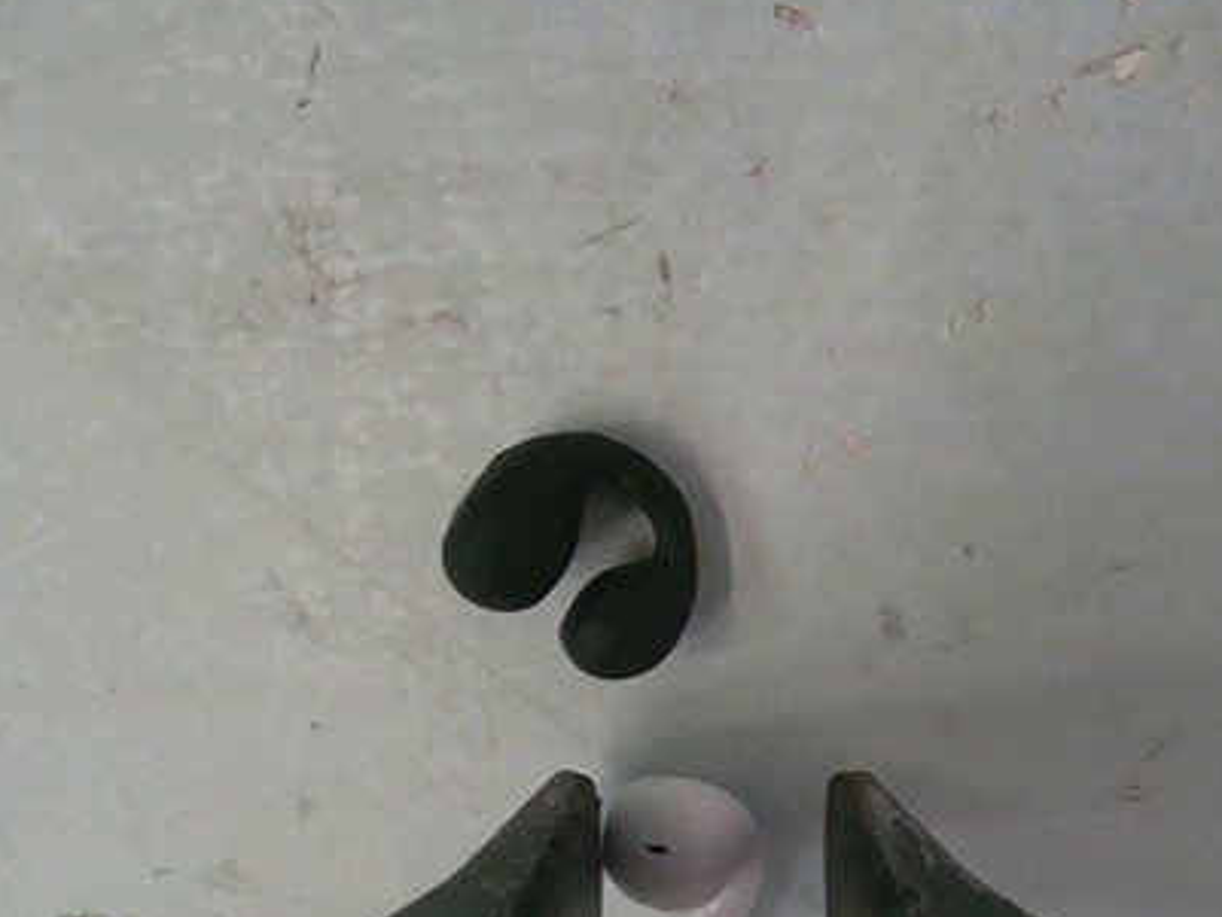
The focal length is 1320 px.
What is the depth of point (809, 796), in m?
0.15
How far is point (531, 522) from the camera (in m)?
0.13
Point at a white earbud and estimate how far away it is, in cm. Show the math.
Position in the image: (678, 830)
Edges: (620, 888), (760, 888)
Apparent size = 760 − 620 = 140 px
True size ≈ 1.6 cm
Distance from the camera = focal length × true size ÷ apparent size = 1320 × 1.6 ÷ 140 = 15.1 cm
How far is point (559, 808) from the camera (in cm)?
13.3
